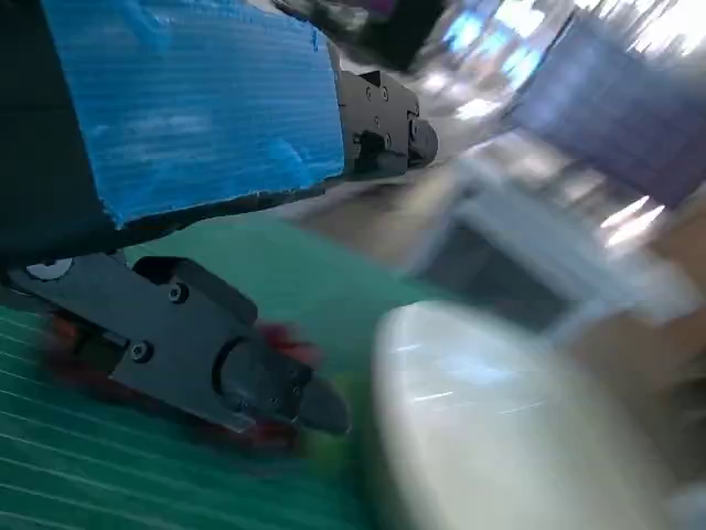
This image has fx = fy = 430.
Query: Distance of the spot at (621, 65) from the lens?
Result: roughly 116.7 cm
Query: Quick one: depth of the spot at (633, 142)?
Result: roughly 122.7 cm
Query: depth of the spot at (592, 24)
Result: roughly 115.4 cm
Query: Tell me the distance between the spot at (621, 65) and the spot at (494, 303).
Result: roughly 85.8 cm
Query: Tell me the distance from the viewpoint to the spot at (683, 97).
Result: roughly 114.6 cm
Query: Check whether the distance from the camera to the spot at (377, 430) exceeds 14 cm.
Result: yes
